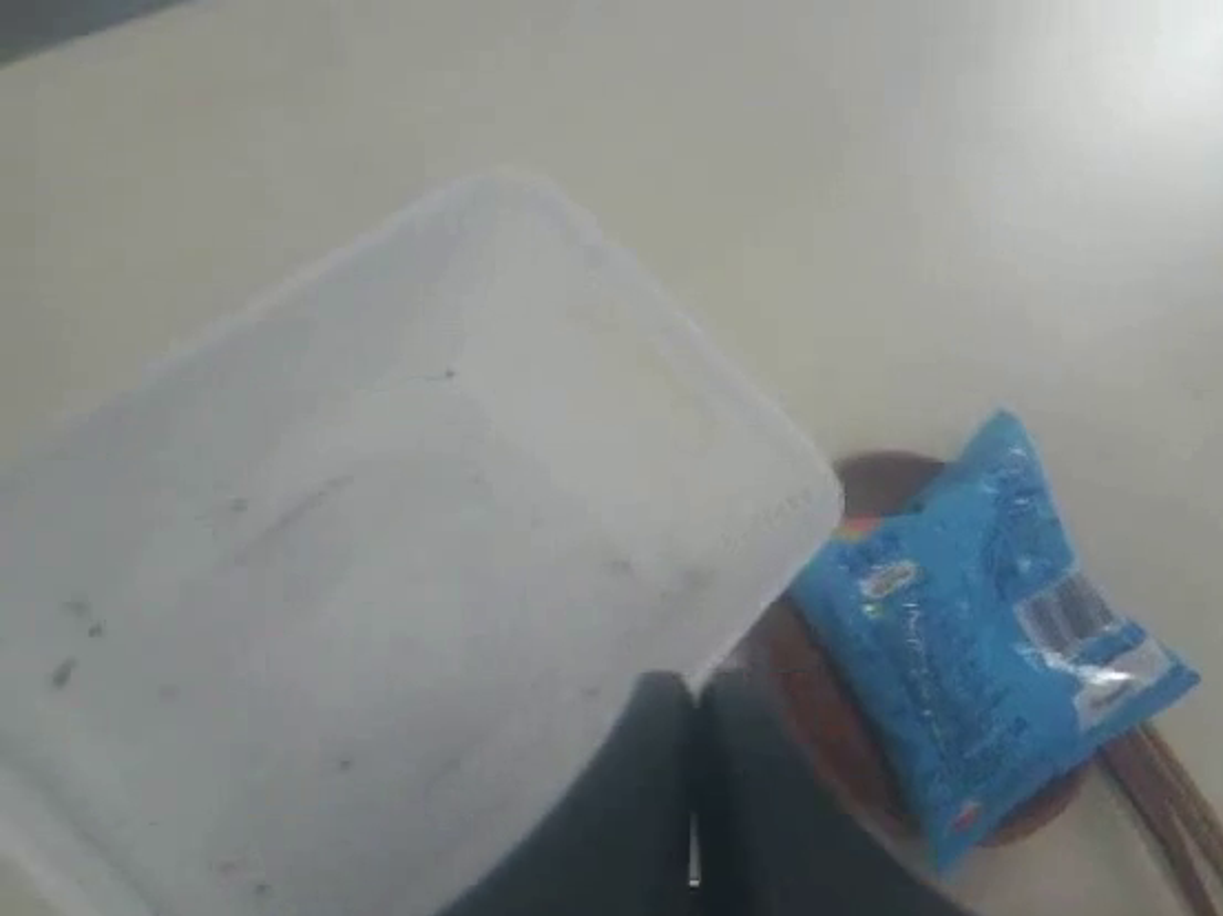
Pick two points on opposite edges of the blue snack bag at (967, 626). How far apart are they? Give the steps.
Actual span ≈ 10.4 cm
Edge pixels: (891, 517), (1067, 769)
Apparent span = sqrt((1067 - 891)^2 + (769 - 517)^2) = 307 px
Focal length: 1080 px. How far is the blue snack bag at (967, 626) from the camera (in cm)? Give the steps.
Depth = focal length * actual span / apparent span = 1080 * 10.4 / 307 = 36.6 cm
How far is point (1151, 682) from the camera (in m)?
0.390
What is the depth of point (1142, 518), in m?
0.490
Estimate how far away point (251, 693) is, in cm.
33.0
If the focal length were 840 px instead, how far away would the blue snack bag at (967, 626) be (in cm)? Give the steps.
Depth = focal length * actual span / apparent span = 840 * 10.4 / 307 = 28.5 cm
